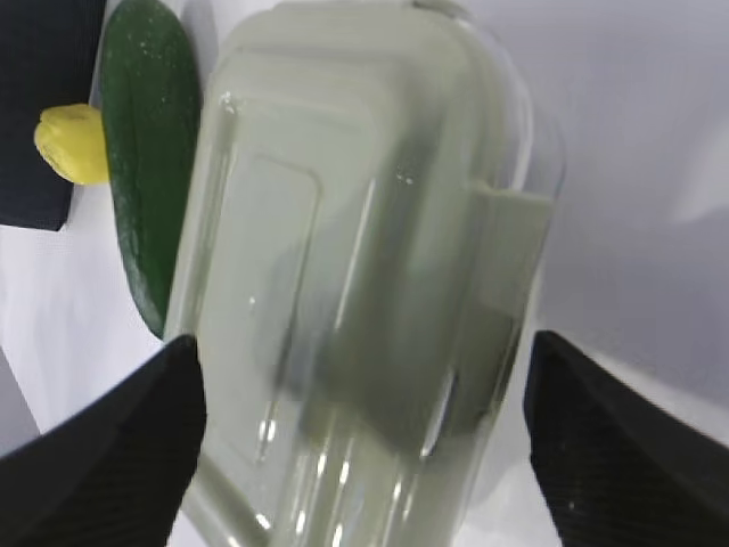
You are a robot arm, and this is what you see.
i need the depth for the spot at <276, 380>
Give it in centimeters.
Approximately 13.7 centimeters.
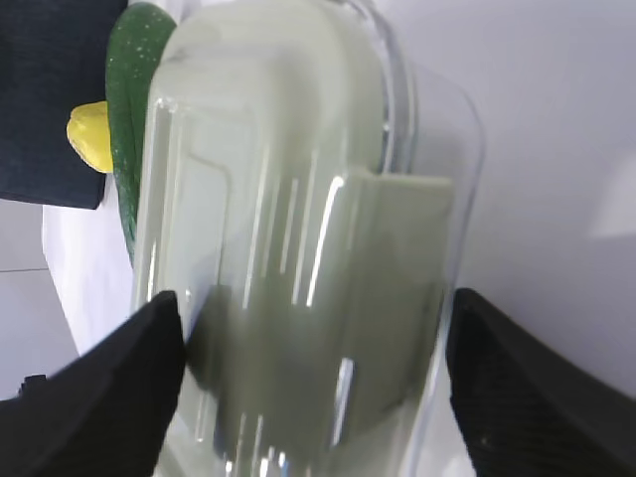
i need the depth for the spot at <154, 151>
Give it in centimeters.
Approximately 14.3 centimeters.
